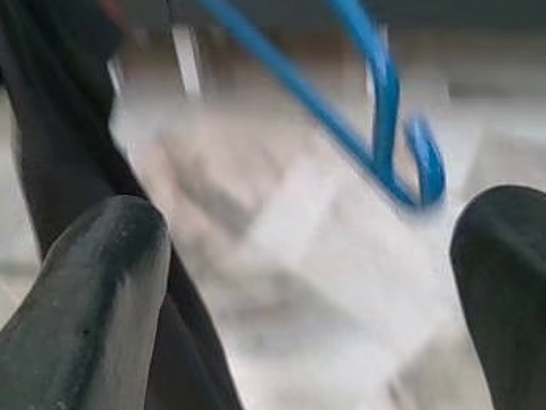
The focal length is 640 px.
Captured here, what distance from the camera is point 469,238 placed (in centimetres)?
9.9

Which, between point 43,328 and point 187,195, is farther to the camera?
point 187,195

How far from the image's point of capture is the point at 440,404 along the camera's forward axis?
0.83m

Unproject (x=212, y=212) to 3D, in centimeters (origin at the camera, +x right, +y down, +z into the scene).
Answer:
(-10.5, 1.3, 108.3)

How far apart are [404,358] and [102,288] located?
85.3 centimetres

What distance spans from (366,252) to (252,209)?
0.692ft

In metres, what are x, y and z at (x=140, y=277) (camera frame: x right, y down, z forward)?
(-0.018, 0.010, 0.083)

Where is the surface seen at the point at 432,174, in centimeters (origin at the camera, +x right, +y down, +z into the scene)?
(4.7, -0.9, 18.8)

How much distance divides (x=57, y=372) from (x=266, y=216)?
3.309ft

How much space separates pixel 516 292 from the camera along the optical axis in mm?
82

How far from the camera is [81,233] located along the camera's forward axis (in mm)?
86

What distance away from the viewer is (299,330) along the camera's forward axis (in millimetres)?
915

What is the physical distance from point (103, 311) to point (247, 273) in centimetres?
92.6

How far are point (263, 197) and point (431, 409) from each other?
0.45 m

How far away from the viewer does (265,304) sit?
948 mm

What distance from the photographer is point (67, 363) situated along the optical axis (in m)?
0.06

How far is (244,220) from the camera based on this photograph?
3.497 feet

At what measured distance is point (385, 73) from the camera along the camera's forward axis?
0.630ft

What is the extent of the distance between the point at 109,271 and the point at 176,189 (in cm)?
106.6

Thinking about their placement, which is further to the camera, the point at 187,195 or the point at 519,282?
the point at 187,195
